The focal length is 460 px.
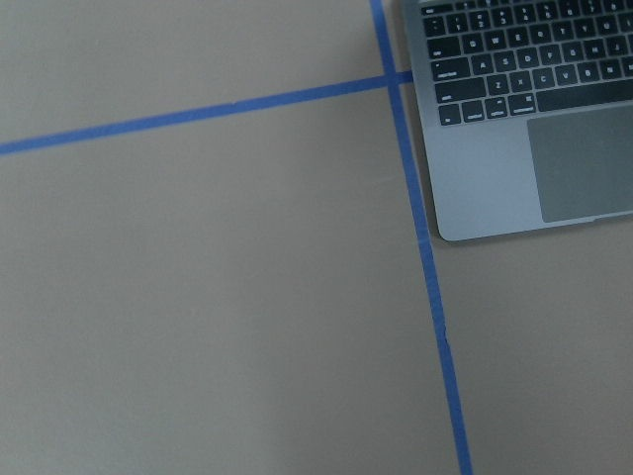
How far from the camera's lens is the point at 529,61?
0.375 m

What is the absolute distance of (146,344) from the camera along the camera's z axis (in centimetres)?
36.6

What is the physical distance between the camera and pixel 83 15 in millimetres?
378

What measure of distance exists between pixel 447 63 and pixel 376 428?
30.1 centimetres

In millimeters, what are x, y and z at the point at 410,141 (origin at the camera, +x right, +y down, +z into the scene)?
(78, -81, 377)

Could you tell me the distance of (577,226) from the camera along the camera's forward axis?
37.6 cm

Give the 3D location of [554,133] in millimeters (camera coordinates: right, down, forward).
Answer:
(193, -87, 373)

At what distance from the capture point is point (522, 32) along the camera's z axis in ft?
1.234

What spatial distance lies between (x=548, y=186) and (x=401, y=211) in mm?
120

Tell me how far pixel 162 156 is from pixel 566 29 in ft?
1.141

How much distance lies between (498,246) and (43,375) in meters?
0.380

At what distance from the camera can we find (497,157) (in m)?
0.371

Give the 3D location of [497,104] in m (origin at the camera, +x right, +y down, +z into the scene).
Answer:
(0.147, -0.110, 0.373)

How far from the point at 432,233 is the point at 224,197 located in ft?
0.565

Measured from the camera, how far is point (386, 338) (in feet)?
1.214

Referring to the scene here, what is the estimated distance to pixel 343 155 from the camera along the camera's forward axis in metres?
0.376

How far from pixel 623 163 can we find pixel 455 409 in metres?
0.242

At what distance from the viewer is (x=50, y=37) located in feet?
1.235
